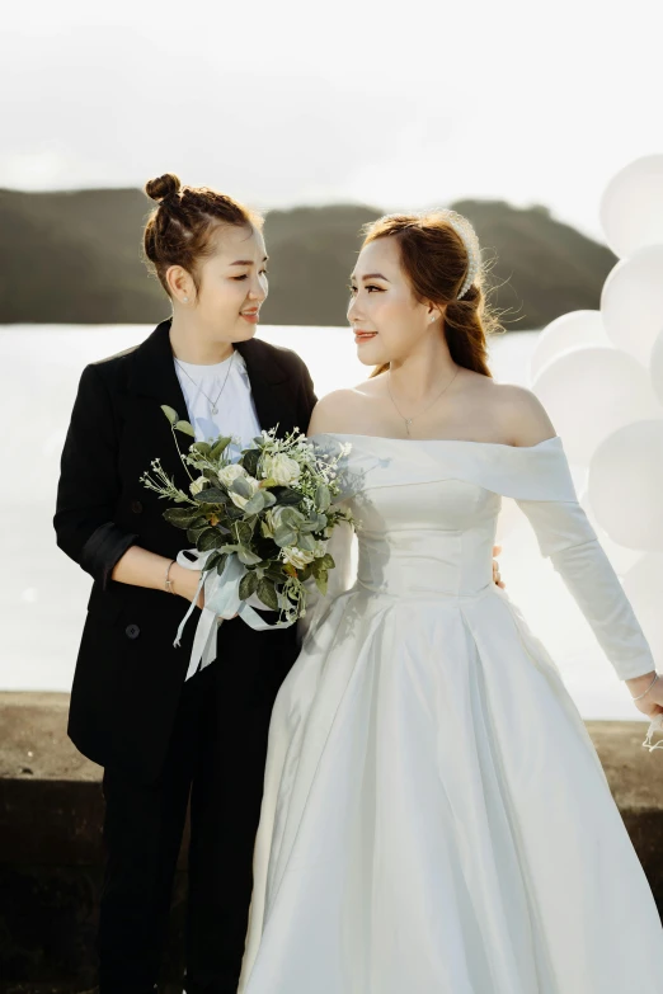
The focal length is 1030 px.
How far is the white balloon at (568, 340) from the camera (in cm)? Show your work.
Edge pixels: (530, 370), (608, 336)
Real size ≈ 22.1 cm
Size in pixels = sqrt((608 - 530)^2 + (370 - 336)^2) = 85 px
Depth = focal length * real size / size in pixels = 1030 * 22.1 / 85 = 267.8 cm
